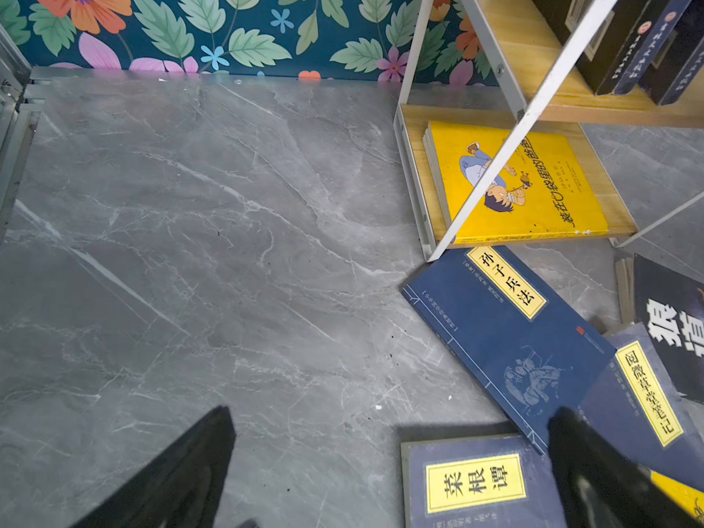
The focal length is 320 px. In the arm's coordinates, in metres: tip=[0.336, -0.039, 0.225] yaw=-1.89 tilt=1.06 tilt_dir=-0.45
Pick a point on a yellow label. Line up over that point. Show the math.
Yellow label: pixel (487, 480)
Where the gripper would land: (341, 451)
Offset right in the image ≈ 0.125 m
Offset up in the image ≈ -0.021 m
Image right, in the arm's axes = (cos(yaw), sin(yaw)) = (cos(-1.89), sin(-1.89)) = (-0.314, -0.949)
Image up, in the arm's axes = (-sin(yaw), cos(yaw)) = (0.949, -0.314)
Move = offset right × image right + offset up × image up = 0.125 × (-0.314, -0.949) + (-0.021) × (0.949, -0.314) = (-0.059, -0.112) m
Target = tip + move = (0.336, -0.039) + (-0.059, -0.112) = (0.277, -0.151) m
Length of the move = √((-0.059)² + (-0.112)²) = 0.127 m
Lined up to begin with (within 0.02 m)? 0.127 ≥ 0.02, so no
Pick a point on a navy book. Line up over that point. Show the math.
Navy book: pixel (519, 338)
Where the gripper would land: (341, 451)
Offset right in the image ≈ 0.172 m
Offset up in the image ≈ 0.092 m
Image right, in the arm's axes = (cos(yaw), sin(yaw)) = (cos(-1.89), sin(-1.89)) = (-0.314, -0.949)
Image up, in the arm's axes = (-sin(yaw), cos(yaw)) = (0.949, -0.314)
Move = offset right × image right + offset up × image up = 0.172 × (-0.314, -0.949) + 0.092 × (0.949, -0.314) = (0.033, -0.192) m
Target = tip + move = (0.336, -0.039) + (0.033, -0.192) = (0.369, -0.231) m
Length of the move = √(0.033² + (-0.192)²) = 0.195 m
Lined up to begin with (within 0.02 m)? 0.195 ≥ 0.02, so no
